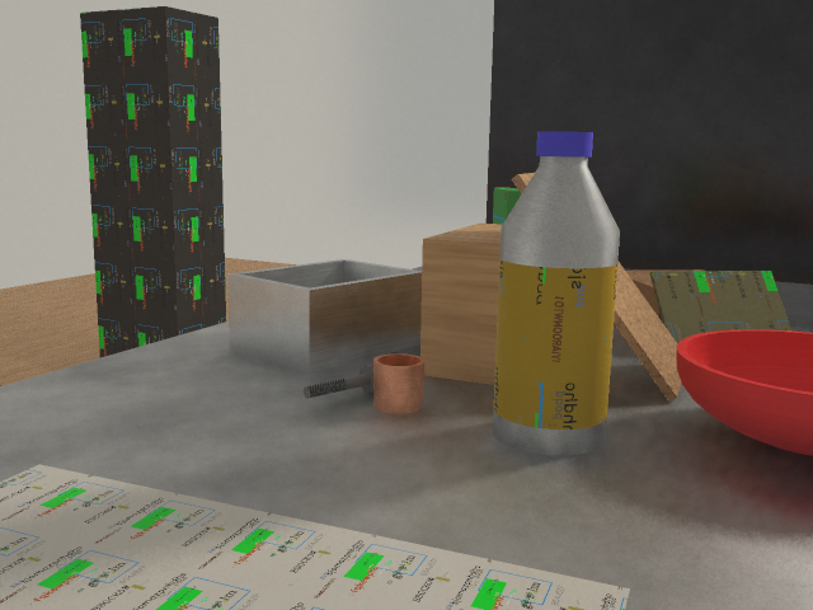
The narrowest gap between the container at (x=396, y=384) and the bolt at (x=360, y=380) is 0.008m.
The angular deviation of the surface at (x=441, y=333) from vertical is 0 deg.
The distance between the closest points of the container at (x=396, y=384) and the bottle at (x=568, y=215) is 0.052m.
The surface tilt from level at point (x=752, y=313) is 52 deg.
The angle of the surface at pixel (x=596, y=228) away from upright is 29 deg.
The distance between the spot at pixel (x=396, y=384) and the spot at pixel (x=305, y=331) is 0.112m.
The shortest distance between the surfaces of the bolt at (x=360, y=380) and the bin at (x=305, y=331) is 0.052m.
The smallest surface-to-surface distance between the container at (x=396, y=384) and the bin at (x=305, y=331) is 0.079m.
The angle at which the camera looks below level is 11 deg.
